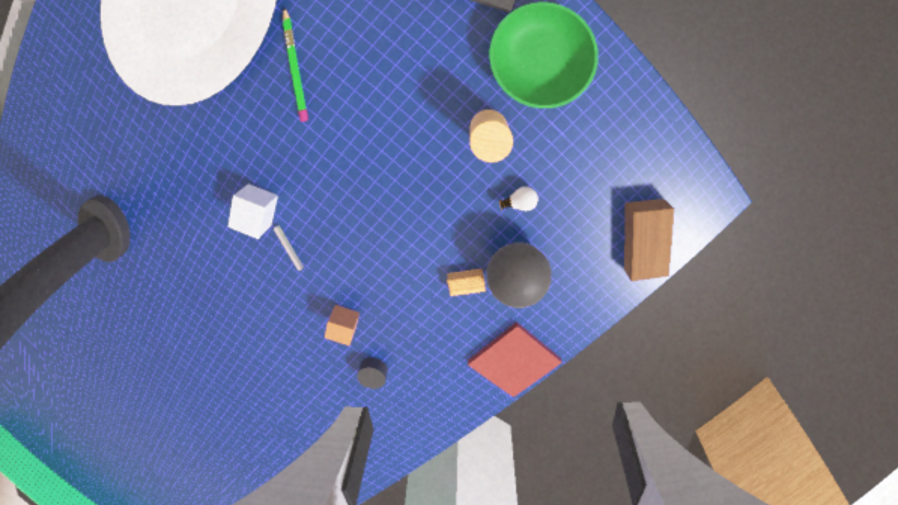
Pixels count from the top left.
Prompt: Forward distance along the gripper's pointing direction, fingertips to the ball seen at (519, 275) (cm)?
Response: 28.7cm

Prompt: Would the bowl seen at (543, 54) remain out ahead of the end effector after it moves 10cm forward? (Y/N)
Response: Y

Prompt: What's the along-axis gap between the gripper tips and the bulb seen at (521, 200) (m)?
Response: 0.328m

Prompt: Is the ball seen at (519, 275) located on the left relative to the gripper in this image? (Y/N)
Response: N

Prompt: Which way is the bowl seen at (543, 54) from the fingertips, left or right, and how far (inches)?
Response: right 2.0in

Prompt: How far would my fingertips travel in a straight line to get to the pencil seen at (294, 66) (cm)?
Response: 39.2cm

